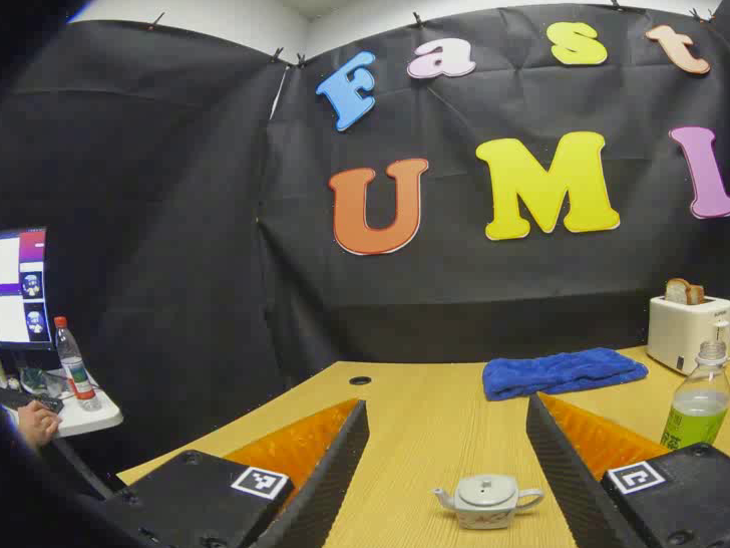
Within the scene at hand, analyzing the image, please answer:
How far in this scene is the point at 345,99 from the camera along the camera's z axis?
3.149 ft

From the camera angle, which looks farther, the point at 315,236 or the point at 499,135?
the point at 315,236

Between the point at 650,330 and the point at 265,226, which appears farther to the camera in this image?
the point at 265,226

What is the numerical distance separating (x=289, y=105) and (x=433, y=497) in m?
1.287

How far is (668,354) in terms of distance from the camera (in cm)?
38.5

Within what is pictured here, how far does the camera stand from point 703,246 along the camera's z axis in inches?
16.60

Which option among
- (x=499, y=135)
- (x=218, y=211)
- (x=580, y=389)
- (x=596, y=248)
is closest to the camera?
(x=580, y=389)

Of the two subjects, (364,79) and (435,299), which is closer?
(435,299)

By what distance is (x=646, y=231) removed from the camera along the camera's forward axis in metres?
0.505

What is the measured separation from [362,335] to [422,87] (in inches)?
33.40

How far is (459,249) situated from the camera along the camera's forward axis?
0.725m

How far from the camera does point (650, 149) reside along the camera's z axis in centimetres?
48.8

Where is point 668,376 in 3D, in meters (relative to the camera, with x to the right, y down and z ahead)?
(0.535, 0.227, 0.358)

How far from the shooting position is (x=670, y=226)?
1.543 feet

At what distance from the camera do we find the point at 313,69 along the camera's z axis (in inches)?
41.33

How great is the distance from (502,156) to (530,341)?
1.697 ft

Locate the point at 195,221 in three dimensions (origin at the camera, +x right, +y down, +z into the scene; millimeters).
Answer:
(-488, -160, 804)

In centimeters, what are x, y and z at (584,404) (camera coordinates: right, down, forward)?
(33.5, 24.6, 38.4)

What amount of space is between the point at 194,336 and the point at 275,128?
81.0 centimetres

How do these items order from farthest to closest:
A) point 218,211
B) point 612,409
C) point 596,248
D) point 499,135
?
point 218,211 → point 499,135 → point 596,248 → point 612,409

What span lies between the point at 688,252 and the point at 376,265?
0.788 meters

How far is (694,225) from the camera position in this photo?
0.433m

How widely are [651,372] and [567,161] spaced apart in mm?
579
